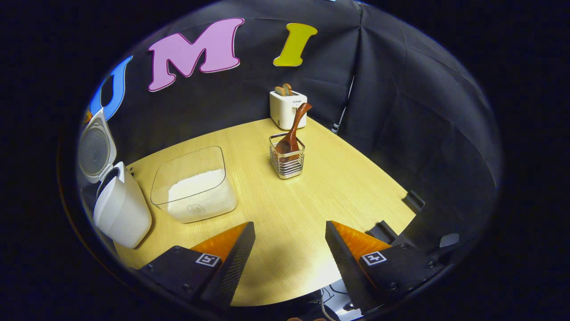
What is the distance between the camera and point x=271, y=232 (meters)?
0.28 meters
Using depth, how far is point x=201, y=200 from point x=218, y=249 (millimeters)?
200 millimeters
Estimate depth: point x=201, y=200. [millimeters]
246 millimeters
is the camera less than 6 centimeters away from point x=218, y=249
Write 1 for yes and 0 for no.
0
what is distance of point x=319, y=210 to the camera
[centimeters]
33 centimeters
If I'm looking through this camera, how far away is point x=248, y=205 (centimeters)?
34 centimeters
